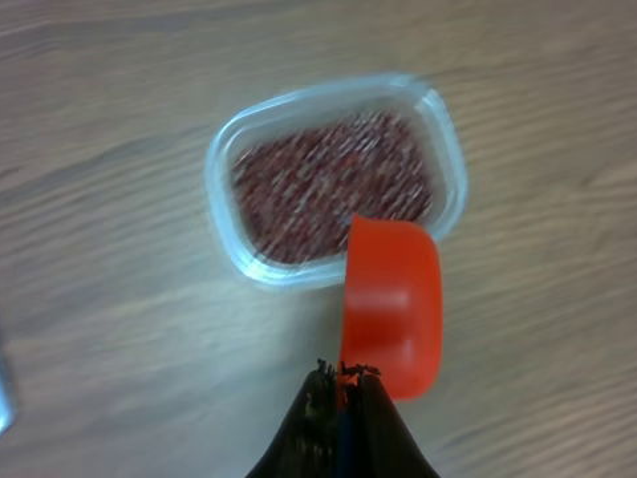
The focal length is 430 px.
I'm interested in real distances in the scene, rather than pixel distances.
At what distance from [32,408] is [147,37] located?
0.935 feet

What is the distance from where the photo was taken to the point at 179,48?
0.343 metres

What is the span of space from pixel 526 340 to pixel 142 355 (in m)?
0.298

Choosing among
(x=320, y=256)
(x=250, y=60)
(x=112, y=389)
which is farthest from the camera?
(x=250, y=60)

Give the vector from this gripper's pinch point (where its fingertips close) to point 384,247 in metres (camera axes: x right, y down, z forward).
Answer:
(0.013, -0.032, 0.038)

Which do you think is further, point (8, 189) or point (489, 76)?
point (489, 76)

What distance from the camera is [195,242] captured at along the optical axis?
13.14 inches

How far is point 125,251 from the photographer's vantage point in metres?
0.331

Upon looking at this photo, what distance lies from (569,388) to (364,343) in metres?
0.305

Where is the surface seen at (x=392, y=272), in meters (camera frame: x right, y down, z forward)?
(0.022, 0.010, 0.127)

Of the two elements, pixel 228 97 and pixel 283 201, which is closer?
pixel 283 201

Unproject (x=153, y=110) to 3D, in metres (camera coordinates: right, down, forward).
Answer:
(-0.125, -0.098, 0.339)

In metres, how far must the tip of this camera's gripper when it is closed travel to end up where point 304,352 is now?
0.244

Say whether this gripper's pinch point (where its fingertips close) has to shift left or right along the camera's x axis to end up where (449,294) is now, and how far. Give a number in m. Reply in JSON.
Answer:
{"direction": "right", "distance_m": 0.098}

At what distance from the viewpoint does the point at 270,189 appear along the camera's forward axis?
0.980 ft

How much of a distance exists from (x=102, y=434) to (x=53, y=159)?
8.01 inches

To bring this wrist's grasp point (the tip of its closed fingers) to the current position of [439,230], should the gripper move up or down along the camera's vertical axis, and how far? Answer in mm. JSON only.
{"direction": "up", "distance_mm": 40}

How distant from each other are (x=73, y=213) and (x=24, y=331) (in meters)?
0.090

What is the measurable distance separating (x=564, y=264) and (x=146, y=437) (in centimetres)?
35.3

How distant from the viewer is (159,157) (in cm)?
33.7

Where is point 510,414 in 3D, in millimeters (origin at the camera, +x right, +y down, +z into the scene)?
(155, 142, 335)

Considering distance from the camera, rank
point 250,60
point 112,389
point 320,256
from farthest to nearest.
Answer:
1. point 250,60
2. point 112,389
3. point 320,256

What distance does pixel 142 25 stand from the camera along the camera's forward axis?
34.3 cm

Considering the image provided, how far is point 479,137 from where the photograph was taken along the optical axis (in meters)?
0.350

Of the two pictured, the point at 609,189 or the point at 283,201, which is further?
the point at 609,189

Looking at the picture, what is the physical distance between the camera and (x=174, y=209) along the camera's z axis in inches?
13.18

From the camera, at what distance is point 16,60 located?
0.337 meters
